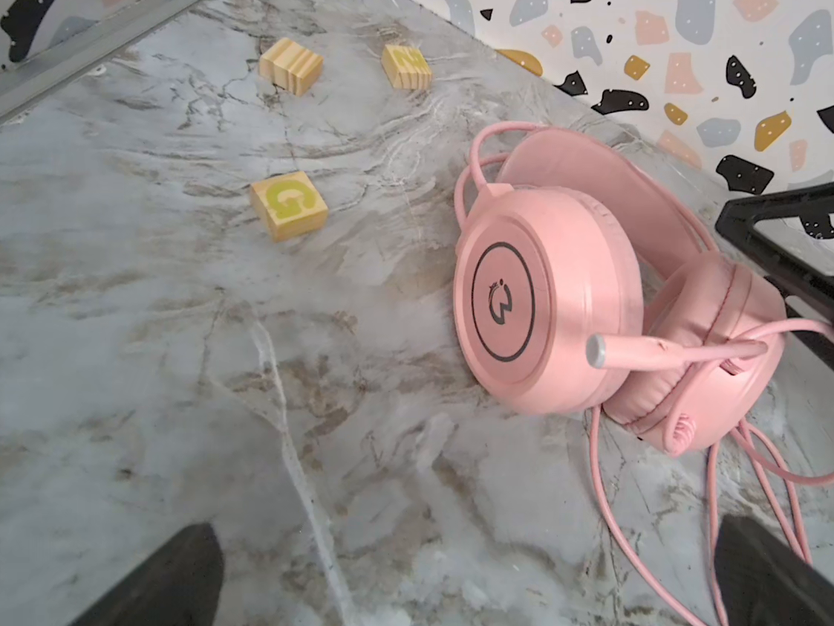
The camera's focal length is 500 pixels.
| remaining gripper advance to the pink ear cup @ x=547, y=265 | 5 inches. |
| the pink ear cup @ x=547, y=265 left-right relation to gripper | Right. |
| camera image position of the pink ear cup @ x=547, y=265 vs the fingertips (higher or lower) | Higher. |
